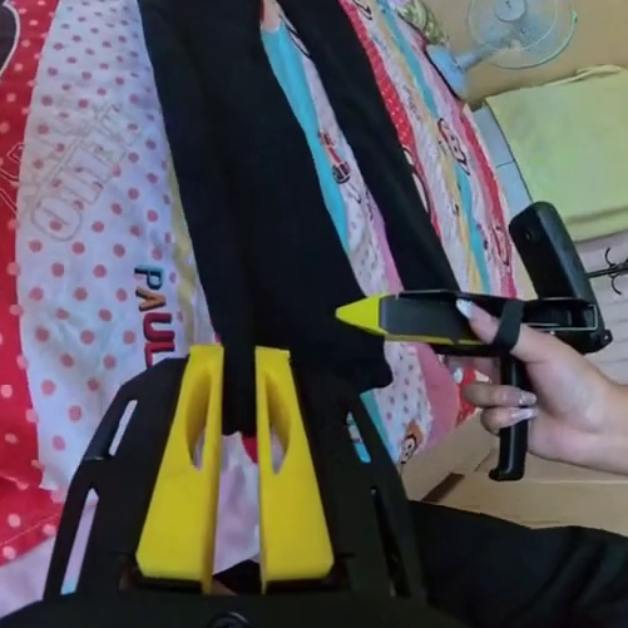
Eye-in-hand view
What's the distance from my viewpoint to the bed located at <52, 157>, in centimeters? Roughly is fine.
The depth is 21 cm.
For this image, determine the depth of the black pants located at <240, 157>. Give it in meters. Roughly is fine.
Estimated at 0.32 m.
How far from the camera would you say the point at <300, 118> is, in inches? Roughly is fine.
I'd say 18 in.
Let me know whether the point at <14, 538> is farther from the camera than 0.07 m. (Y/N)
Y
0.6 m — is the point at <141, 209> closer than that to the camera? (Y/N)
Y
